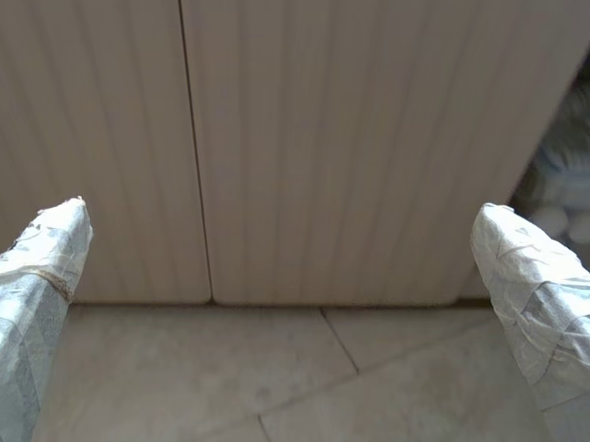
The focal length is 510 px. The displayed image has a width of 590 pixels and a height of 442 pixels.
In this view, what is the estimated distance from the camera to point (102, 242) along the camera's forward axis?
0.755 m

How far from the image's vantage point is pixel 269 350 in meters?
0.888

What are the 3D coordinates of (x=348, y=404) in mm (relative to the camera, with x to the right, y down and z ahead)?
(85, 302, 830)

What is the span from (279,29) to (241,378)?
1.862ft

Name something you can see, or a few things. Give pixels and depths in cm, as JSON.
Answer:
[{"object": "floor", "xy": [208, 412], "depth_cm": 80.1}]

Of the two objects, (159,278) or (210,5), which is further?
(159,278)

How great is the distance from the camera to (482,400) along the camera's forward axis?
852mm

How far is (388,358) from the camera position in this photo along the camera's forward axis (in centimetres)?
89.4

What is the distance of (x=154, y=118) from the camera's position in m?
0.594

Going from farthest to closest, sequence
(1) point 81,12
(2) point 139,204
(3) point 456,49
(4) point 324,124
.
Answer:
(2) point 139,204 → (4) point 324,124 → (3) point 456,49 → (1) point 81,12

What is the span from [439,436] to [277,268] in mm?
365

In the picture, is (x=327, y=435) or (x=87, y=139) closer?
(x=87, y=139)

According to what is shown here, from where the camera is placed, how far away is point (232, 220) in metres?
0.733

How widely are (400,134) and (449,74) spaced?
0.089m

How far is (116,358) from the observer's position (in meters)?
0.852

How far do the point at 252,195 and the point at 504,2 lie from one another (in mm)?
357

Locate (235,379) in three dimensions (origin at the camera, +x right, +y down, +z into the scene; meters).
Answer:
(-0.102, 0.270, 0.845)

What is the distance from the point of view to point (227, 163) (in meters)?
0.651
